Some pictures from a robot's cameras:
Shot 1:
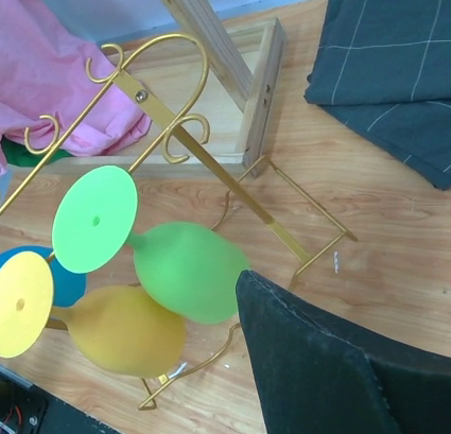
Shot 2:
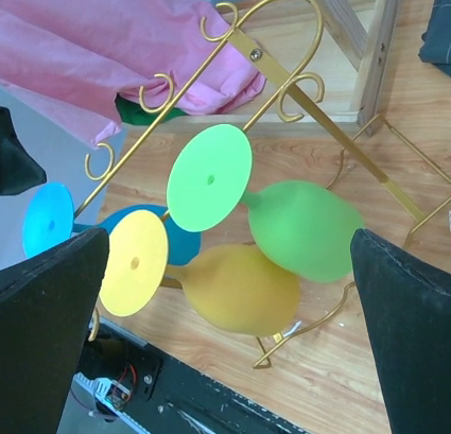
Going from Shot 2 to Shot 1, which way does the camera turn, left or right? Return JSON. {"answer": "right"}
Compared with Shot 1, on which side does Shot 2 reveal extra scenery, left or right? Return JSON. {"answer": "left"}
